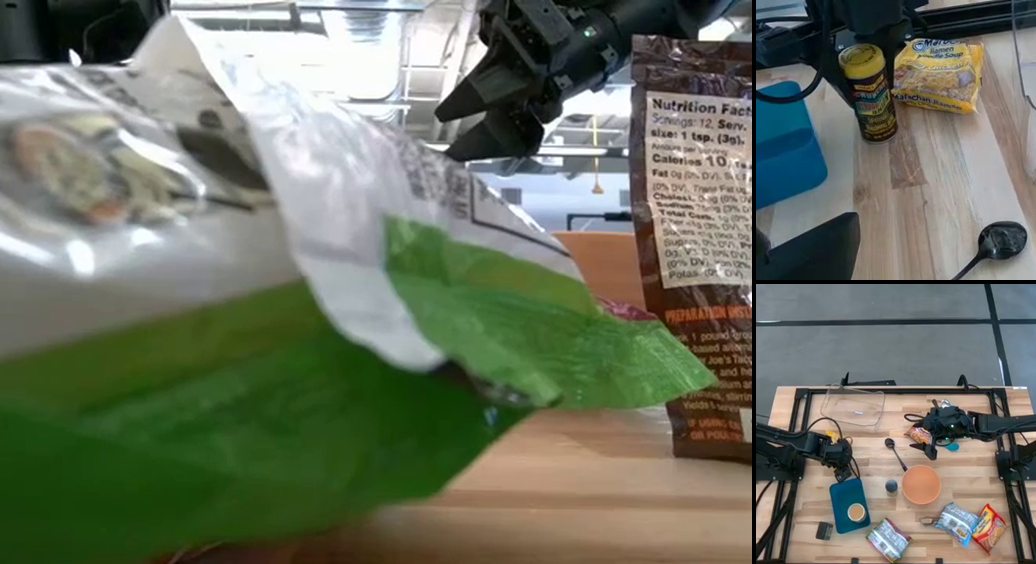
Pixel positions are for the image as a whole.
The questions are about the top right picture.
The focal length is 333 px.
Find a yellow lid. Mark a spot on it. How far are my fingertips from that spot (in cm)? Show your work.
Where the fingertips would meet: at (975, 229), depth ≈ 10.9 cm
Yellow lid: at (862, 62), depth ≈ 33.6 cm
Forward = object depth − fingertip depth = 33.6 − 10.9 = 22.7 cm
Right of the fingertips ≈ -9.3 cm
Down from the fingertips ≈ -13.1 cm
Total distance = √(forward² + right² + down²) = √(22.7² + (-9.3)² + (-13.1)²) = 27.8 cm
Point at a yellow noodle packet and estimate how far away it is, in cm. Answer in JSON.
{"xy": [938, 74], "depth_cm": 42.6}
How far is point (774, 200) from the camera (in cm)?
36.7
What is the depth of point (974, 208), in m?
0.349
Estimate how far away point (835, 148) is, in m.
0.419
